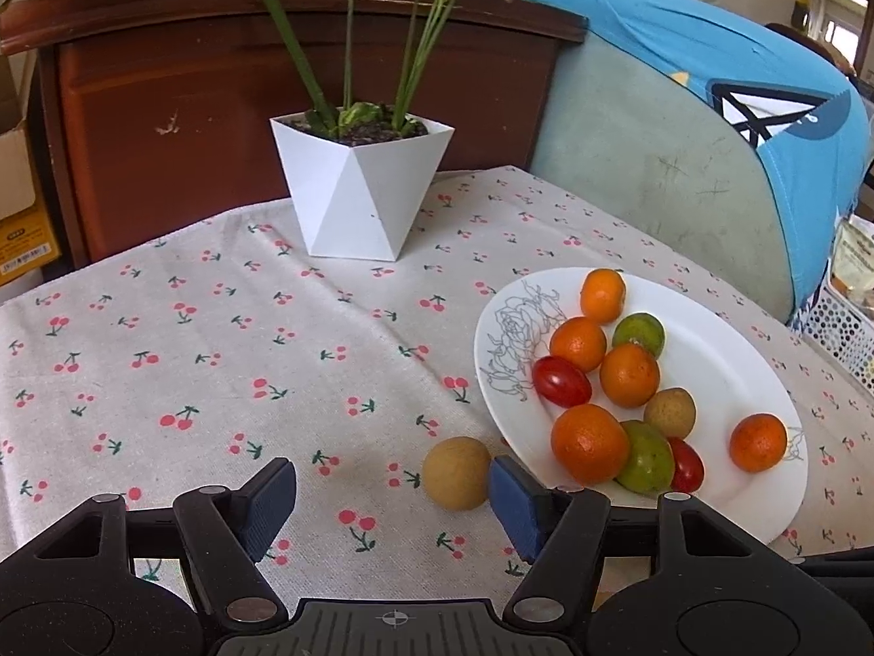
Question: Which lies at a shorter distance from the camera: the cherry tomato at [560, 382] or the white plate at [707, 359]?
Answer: The cherry tomato

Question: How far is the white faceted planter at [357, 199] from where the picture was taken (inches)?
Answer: 10.6 inches

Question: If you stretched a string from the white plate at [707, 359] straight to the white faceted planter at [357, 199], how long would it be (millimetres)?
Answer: 235 millimetres

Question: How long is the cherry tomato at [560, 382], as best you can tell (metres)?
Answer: 0.031 metres

